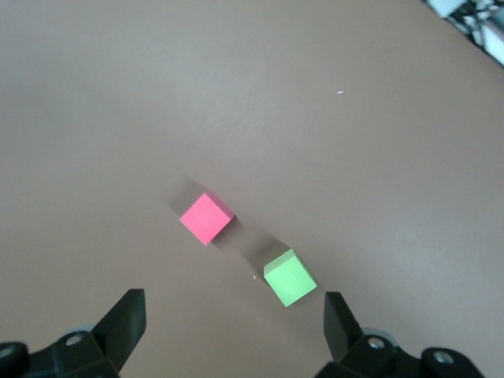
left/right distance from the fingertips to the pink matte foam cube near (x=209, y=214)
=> 6.1 cm left
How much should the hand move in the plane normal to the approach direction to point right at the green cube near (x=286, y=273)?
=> 5.9 cm right; 9.1 cm down
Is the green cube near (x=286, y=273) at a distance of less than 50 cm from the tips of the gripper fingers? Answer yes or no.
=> yes
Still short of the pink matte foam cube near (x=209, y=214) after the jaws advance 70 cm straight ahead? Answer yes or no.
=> no
